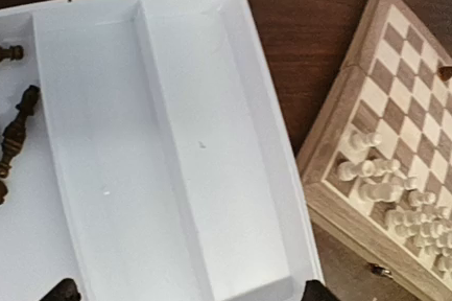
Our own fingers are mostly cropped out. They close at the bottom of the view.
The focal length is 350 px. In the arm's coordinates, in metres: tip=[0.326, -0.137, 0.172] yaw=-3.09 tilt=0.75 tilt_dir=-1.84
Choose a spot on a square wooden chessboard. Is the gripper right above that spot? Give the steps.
Square wooden chessboard: at (388, 91)
Where the gripper would land: (130, 248)
Offset right in the picture ≈ 0.246 m
Offset up in the picture ≈ 0.137 m
Picture right, in the arm's axes = (cos(yaw), sin(yaw)) = (cos(-3.09), sin(-3.09)) = (-0.999, -0.052)
Picture up, in the arm's axes = (-sin(yaw), cos(yaw)) = (0.052, -0.999)
Move = offset right × picture right + offset up × picture up = 0.246 × (-0.999, -0.052) + 0.137 × (0.052, -0.999) = (-0.239, -0.150) m
Goal = tip + move = (0.326, -0.137) + (-0.239, -0.150) = (0.087, -0.287) m
Distance to move = √((-0.239)² + (-0.150)²) = 0.282 m
Lined up (within 0.02 m)? 0.282 ≥ 0.02, so no
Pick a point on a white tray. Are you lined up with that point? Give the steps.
White tray: at (156, 195)
Where the gripper would land: (130, 248)
Offset right in the picture ≈ 0.018 m
Offset up in the picture ≈ 0.039 m
Picture right, in the arm's axes = (cos(yaw), sin(yaw)) = (cos(-3.09), sin(-3.09)) = (-0.999, -0.052)
Picture up, in the arm's axes = (-sin(yaw), cos(yaw)) = (0.052, -0.999)
Move = offset right × picture right + offset up × picture up = 0.018 × (-0.999, -0.052) + 0.039 × (0.052, -0.999) = (-0.016, -0.040) m
Goal = tip + move = (0.326, -0.137) + (-0.016, -0.040) = (0.310, -0.177) m
Distance to move = √((-0.016)² + (-0.040)²) = 0.043 m
Lined up (within 0.02 m)? 0.043 ≥ 0.02, so no
